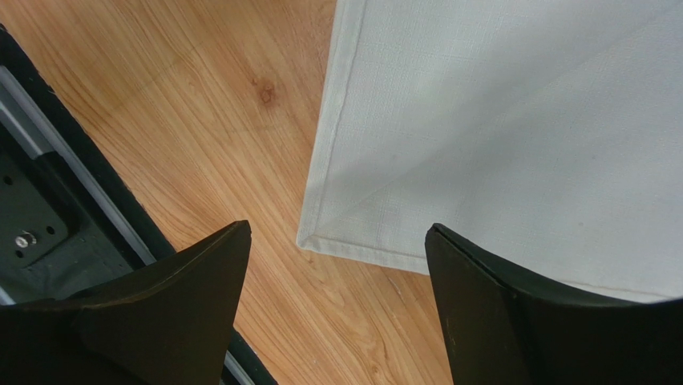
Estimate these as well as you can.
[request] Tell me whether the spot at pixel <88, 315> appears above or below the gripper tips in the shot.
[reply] In the shot, the spot at pixel <88, 315> is below the gripper tips.
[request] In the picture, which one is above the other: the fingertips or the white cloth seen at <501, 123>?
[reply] In the picture, the white cloth seen at <501, 123> is above the fingertips.
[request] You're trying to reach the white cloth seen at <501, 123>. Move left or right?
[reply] Hmm, right.
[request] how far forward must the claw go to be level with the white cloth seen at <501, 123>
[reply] Approx. 46 mm.
